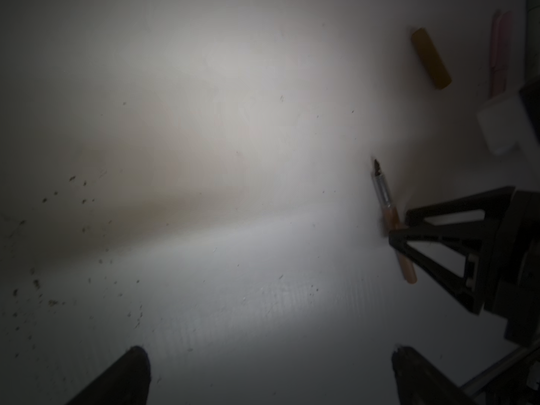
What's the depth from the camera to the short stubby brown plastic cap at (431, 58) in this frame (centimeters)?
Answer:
Looks like 23.6 centimeters.
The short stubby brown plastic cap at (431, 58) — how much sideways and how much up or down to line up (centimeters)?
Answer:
15.3 centimeters right and 10.8 centimeters up, then it's aligned.
